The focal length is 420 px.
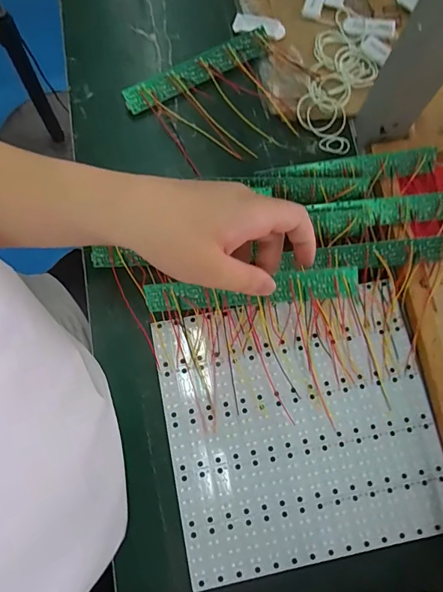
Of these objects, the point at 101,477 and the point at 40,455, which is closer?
the point at 40,455

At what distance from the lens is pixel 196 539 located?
355 millimetres

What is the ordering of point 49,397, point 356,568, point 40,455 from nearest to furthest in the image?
point 40,455 < point 49,397 < point 356,568

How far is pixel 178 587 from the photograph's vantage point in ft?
1.138

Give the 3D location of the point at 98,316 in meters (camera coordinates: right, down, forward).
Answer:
(-0.118, 0.020, 0.403)

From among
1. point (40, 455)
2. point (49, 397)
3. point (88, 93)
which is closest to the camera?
point (40, 455)

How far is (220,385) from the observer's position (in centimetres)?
38.8

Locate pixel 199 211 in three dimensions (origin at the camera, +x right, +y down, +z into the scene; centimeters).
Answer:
(-1.6, -6.0, 29.7)

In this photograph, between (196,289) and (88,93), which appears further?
(88,93)

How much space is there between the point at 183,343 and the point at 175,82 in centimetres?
27.9

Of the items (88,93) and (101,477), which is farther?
(88,93)

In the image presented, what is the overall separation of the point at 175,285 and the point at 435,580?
31.3 centimetres

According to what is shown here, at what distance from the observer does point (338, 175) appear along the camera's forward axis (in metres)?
0.408

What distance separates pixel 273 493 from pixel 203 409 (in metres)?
0.094

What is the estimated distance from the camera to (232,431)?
378 mm

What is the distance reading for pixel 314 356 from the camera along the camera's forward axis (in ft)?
1.297

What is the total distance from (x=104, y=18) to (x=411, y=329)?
0.476 m

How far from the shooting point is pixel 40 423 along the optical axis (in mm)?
282

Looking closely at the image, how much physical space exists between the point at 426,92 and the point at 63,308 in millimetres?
404

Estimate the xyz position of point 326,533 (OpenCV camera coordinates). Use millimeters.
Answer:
(90, 203, 357)

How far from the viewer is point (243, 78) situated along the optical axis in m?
0.459

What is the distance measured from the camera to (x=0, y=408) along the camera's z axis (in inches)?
10.08

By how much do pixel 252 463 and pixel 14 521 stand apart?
19.7 cm
